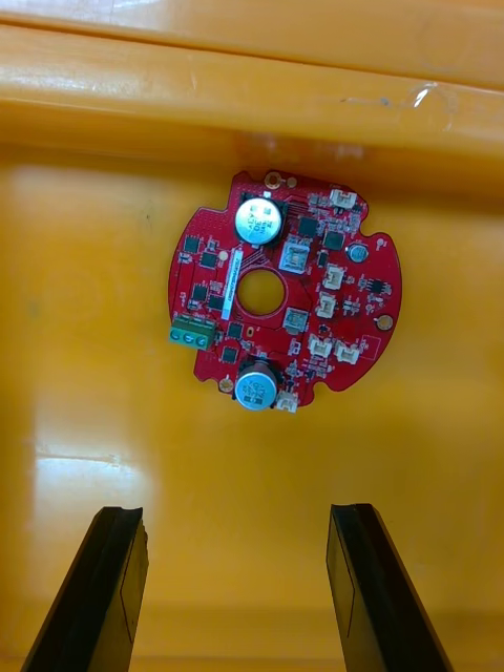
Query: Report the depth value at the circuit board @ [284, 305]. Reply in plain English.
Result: The distance from the camera to the circuit board @ [284, 305] is 16.2 centimeters.
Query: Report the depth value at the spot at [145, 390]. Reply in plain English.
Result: The distance from the camera to the spot at [145, 390] is 18.1 centimeters.
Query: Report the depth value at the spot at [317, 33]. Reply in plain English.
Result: The distance from the camera to the spot at [317, 33] is 8.9 centimeters.
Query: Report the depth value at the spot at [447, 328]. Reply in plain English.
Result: The distance from the camera to the spot at [447, 328] is 17.9 centimeters.
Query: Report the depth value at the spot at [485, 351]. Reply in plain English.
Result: The distance from the camera to the spot at [485, 351] is 18.3 centimeters.
